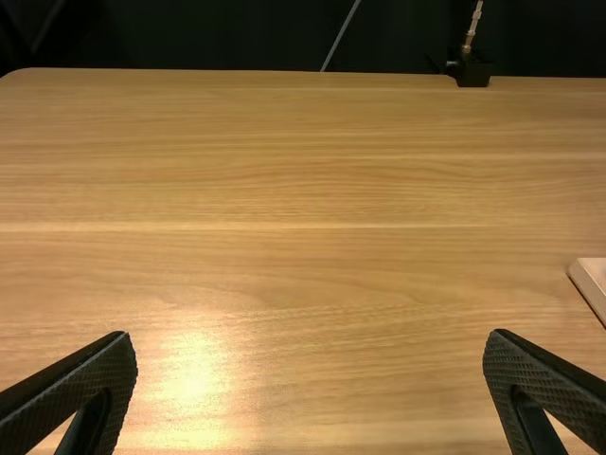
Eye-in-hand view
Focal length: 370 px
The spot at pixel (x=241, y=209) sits 0.326 meters from the camera.
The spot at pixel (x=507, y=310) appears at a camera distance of 0.255 meters.
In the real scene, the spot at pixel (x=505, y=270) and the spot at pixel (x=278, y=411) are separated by 0.199 meters, point to point.
